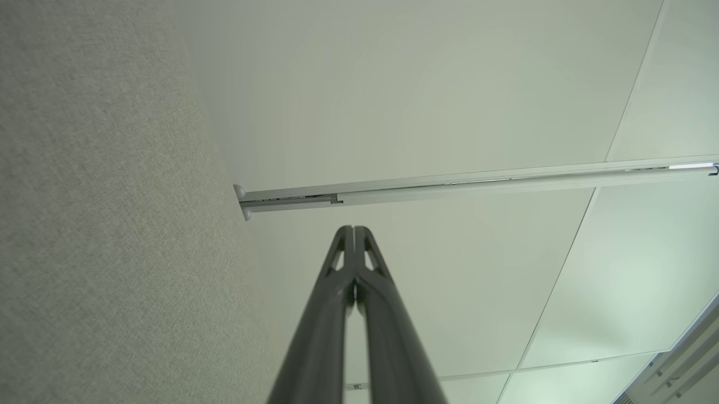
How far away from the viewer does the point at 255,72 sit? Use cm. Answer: approx. 60.3 centimetres
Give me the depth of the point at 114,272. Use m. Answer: approx. 0.166 metres
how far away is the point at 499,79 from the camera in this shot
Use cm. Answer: approx. 64.4 centimetres
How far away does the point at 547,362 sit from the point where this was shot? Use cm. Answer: approx. 128.9 centimetres
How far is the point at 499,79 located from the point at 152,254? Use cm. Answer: approx. 74.8 centimetres
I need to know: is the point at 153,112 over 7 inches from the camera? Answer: yes
